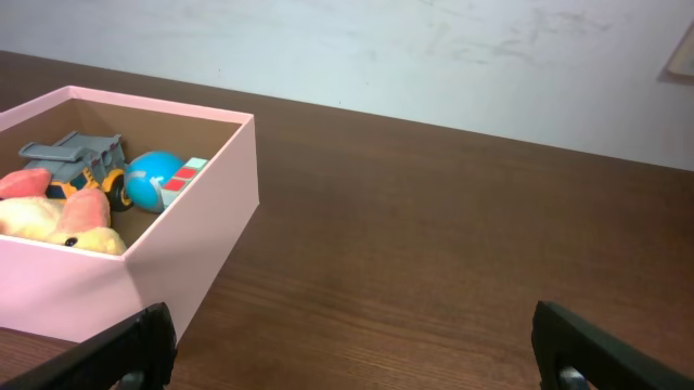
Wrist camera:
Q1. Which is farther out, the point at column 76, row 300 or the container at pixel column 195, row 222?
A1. the container at pixel column 195, row 222

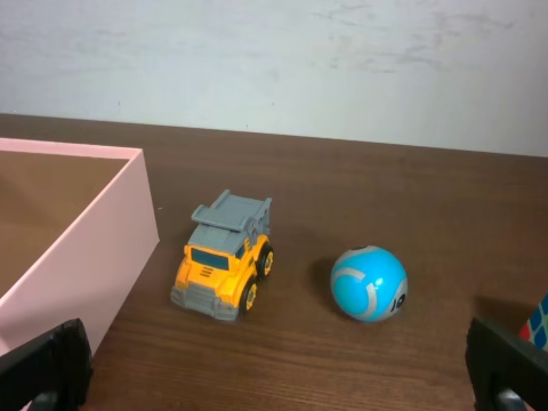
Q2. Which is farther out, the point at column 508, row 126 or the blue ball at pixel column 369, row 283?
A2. the point at column 508, row 126

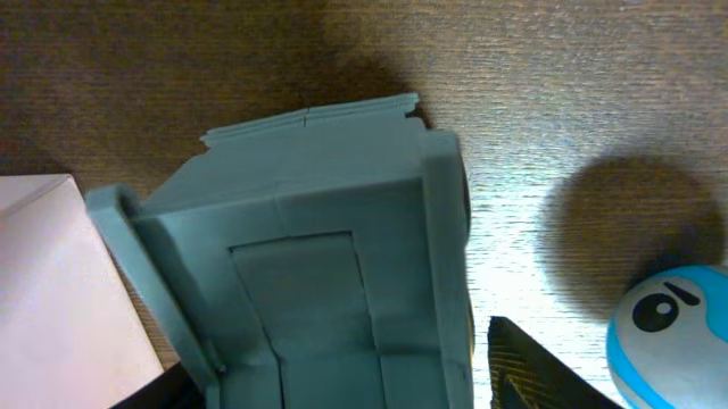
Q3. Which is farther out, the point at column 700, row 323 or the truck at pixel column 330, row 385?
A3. the point at column 700, row 323

